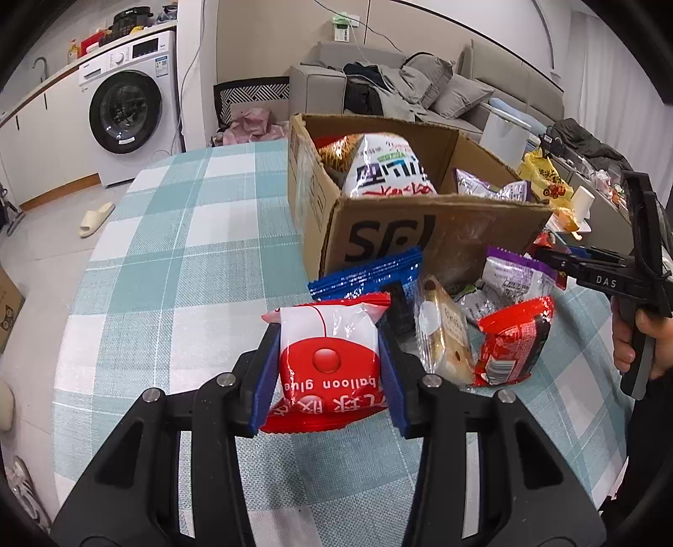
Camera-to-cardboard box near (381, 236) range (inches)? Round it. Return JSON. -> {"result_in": 6}
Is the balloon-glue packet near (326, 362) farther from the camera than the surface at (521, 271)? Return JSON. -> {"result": false}
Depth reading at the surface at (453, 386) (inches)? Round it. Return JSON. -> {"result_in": 3}
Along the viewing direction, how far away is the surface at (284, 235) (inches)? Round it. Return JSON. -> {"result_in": 11}
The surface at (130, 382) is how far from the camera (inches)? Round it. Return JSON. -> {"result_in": 6}
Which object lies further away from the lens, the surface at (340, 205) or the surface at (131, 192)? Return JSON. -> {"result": "surface at (131, 192)"}
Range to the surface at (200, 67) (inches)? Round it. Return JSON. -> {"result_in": 38}
